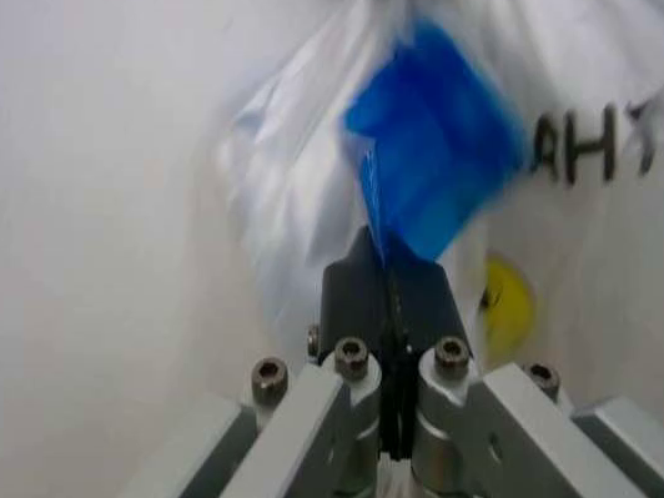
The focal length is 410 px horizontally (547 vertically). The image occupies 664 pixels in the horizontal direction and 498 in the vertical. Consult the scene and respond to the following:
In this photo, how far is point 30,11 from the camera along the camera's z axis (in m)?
0.24

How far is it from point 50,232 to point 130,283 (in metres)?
0.05

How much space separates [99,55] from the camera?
9.83 inches

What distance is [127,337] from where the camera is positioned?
284mm

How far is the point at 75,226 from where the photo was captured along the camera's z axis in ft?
0.86

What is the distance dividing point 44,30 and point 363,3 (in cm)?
19.0

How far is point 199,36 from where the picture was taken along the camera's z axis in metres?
0.26

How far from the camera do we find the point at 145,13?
253 mm

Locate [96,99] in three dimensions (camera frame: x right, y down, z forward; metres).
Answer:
(-0.145, -0.069, 0.253)

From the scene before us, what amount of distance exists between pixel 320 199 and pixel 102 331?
0.17 meters

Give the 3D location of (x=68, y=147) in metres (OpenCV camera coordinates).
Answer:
(-0.163, -0.047, 0.253)

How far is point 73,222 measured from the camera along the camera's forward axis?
26.1 cm

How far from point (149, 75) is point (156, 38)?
0.059ft

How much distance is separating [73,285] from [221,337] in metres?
0.10

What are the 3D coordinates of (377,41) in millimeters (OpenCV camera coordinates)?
(29, -97, 252)

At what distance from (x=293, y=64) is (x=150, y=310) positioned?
160mm

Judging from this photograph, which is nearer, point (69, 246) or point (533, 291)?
point (69, 246)

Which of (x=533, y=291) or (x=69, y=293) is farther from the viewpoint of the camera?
(x=533, y=291)

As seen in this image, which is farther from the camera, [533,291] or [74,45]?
[533,291]

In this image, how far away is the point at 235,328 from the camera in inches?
12.04

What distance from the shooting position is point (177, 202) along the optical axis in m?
0.28
